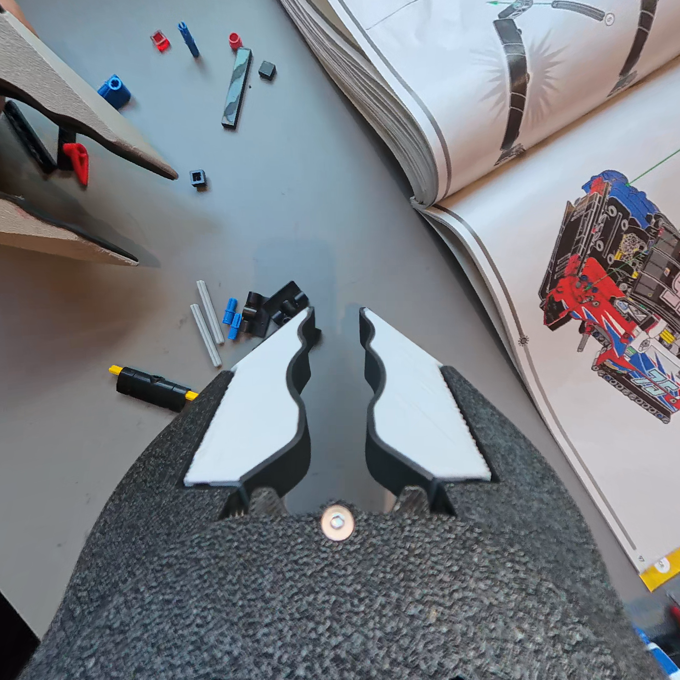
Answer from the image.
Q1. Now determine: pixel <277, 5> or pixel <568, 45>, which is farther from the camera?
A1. Pixel <277, 5>.

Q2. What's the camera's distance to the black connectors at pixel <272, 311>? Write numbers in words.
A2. Seven inches.

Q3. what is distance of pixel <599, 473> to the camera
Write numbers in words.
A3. Seven inches.

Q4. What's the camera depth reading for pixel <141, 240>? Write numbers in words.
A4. Seven inches.

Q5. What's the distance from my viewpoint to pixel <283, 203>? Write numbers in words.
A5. Seven inches.

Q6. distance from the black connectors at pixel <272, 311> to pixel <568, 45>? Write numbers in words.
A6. Seven inches.

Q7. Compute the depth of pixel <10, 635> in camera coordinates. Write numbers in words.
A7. Nine inches.

